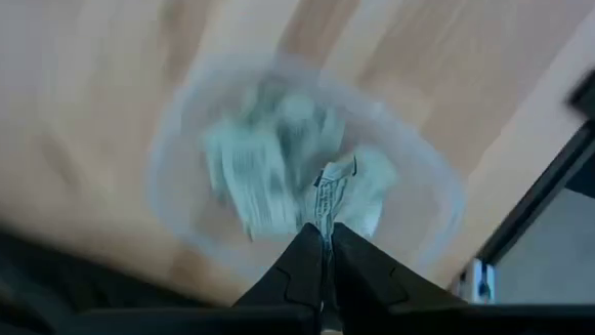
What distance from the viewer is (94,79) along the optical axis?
0.170 m

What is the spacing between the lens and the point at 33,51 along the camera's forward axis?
16.3 centimetres

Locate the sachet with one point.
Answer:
(327, 205)

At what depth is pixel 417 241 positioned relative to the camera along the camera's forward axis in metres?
0.218

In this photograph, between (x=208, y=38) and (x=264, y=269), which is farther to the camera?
(x=264, y=269)

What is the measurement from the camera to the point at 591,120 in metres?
0.194

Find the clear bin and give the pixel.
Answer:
(180, 140)

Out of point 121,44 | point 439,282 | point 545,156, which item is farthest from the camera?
point 439,282

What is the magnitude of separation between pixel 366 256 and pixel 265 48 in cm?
12.7

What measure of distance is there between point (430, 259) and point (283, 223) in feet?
0.353

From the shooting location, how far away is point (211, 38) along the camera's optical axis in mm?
167

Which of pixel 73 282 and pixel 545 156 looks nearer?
pixel 73 282

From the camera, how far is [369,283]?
6.7cm

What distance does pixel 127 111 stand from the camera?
0.176 meters

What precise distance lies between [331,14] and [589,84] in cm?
15.2

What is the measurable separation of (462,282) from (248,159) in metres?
0.172

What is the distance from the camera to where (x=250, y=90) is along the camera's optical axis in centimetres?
17.7

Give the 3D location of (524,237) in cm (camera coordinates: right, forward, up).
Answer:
(15.3, 22.4, -4.7)

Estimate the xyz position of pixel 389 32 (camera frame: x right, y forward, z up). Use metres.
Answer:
(0.047, 0.173, 0.069)
